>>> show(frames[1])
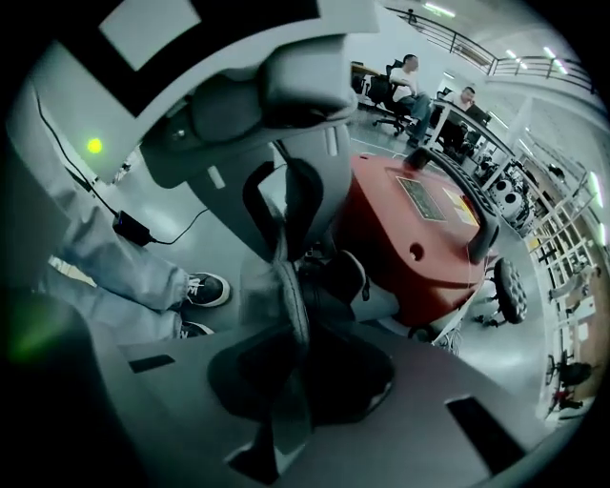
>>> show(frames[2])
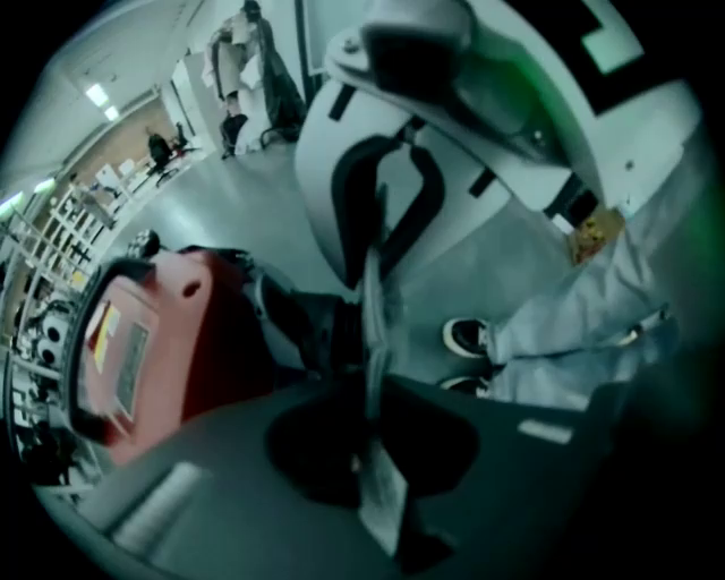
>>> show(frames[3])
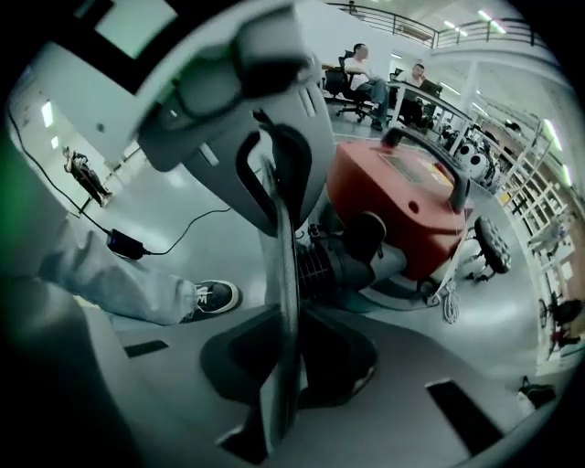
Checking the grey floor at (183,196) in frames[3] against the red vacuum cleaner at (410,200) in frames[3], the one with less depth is the red vacuum cleaner.
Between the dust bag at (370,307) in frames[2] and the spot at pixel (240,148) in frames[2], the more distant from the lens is the spot at pixel (240,148) in frames[2].
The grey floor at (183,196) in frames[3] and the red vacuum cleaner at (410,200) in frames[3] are 41.7 in apart.
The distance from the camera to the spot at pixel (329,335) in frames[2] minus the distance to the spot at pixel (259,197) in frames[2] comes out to -28.0 in.
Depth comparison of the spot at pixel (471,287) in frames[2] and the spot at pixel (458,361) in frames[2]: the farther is the spot at pixel (471,287) in frames[2].
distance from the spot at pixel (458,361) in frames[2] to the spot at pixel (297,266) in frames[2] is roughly 24.5 in
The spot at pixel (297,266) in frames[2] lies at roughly 24.2 in from the camera.
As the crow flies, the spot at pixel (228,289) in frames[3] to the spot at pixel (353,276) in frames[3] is 16.2 in.
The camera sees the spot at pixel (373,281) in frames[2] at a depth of 4.3 in.
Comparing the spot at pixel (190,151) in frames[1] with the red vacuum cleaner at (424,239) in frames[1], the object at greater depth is the red vacuum cleaner at (424,239) in frames[1].
